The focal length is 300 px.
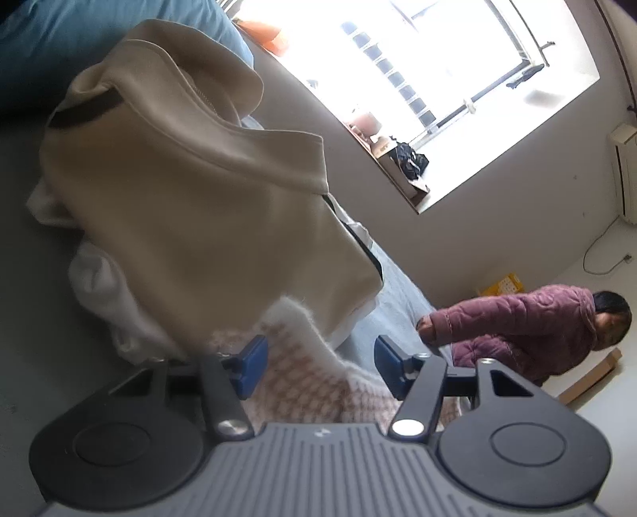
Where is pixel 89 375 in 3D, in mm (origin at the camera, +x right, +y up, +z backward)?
(-140, -63, -129)

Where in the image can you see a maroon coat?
(530, 330)

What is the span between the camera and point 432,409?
0.222 feet

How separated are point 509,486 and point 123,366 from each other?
0.201m

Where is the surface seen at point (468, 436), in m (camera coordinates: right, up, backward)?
(0.033, -0.037, -0.053)

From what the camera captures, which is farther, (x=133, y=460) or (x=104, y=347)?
(x=104, y=347)

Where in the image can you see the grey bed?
[24, 358]

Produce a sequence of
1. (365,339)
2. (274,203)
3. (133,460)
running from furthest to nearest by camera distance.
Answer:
1. (365,339)
2. (274,203)
3. (133,460)

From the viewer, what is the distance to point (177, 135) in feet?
0.496

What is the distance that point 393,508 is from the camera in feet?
0.125

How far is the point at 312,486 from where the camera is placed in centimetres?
4.4

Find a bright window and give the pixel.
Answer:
[438, 80]

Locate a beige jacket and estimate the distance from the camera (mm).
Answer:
(191,191), 174 mm

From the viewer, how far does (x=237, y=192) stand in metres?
0.190

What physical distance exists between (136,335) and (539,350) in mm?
962

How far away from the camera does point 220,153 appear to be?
17.2 cm

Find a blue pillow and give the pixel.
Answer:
(60, 44)

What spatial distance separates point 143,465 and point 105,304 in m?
0.139

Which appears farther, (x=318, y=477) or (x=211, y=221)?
(x=211, y=221)

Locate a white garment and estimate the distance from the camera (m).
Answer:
[100, 286], 0.141 m

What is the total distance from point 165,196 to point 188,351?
0.099m

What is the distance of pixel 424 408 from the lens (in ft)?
0.224

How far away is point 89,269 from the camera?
13.7 centimetres
